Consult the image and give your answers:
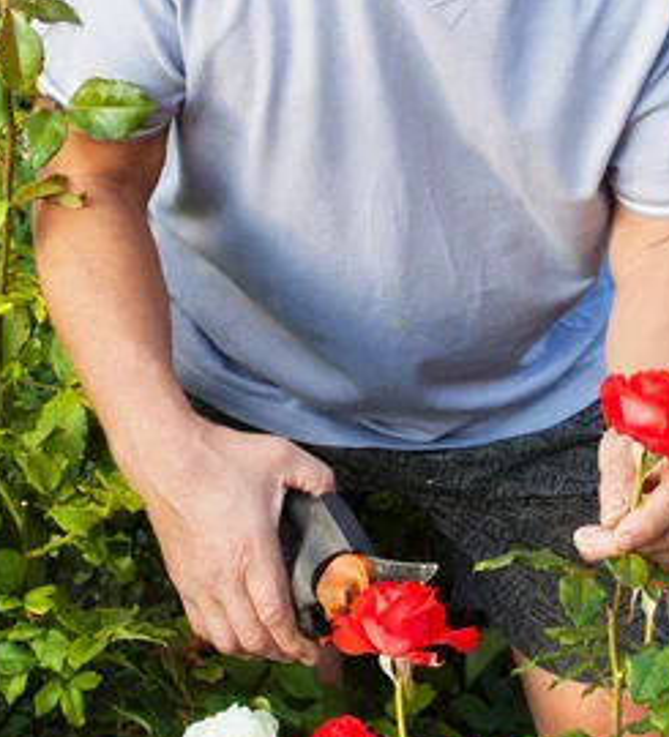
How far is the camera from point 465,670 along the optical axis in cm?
228

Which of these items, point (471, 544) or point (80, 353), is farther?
point (471, 544)

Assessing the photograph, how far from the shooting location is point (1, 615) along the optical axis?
5.97ft

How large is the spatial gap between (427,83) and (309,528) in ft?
1.48

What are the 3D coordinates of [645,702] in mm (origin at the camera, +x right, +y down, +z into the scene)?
(210, 225, 1443)

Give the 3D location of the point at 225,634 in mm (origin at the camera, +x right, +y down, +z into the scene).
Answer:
(-89, 217, 1762)

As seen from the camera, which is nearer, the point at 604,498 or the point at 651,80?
the point at 604,498

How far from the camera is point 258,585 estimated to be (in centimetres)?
172

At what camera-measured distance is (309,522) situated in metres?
1.75

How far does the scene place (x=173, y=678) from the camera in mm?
1930

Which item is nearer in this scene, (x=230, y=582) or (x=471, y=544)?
(x=230, y=582)

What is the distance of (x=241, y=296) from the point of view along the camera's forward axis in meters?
2.10

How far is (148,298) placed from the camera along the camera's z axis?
1.89m

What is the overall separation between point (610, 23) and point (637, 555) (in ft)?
2.09

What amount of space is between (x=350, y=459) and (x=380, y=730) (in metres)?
0.40

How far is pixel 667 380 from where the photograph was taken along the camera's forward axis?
136 cm

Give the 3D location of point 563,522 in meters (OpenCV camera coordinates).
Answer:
(0.23, 0.16, 2.15)

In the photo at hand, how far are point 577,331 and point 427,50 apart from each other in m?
0.39

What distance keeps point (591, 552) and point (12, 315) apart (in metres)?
0.59

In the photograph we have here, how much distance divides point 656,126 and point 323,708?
2.02 ft

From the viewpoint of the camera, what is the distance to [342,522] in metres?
1.74
